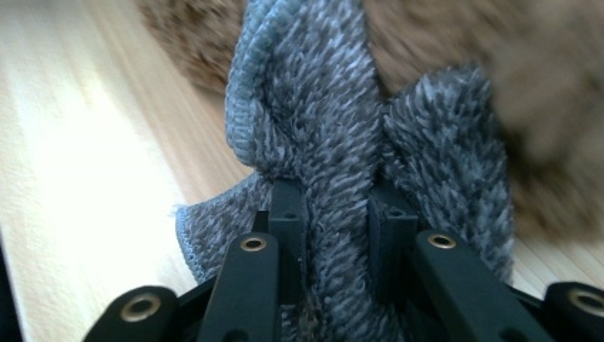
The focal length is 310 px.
I'm wondering how far the grey cloth @ 334,121 is from point 284,160. Give it in millimetres. Tell me briefly. Roughly 19 millimeters.
Estimate the camera's range to the grey cloth @ 334,121. Give it in millimetres. Answer in a sentence. It's about 84 millimeters away.
Work out whether point 304,79 or point 16,36 is the more distant one. Answer in a sentence. Point 16,36 is further away.
camera to point 200,138 distance pls
Give it in millimetres. Tell me briefly. Roughly 180 millimeters.
How far away does point 406,144 sit from the point where this was shot? Give it in millimetres. Tell me briefly. Depth: 84 millimeters.
So how far away from us is point 255,195 in this picture? Give it in millimetres. Answer in a sentence. It's roughly 100 millimeters from the lens.
Could you tell me how far apart point 255,195 and point 361,59 really are? Give it in millimetres. Tell me briefly. About 52 millimeters.
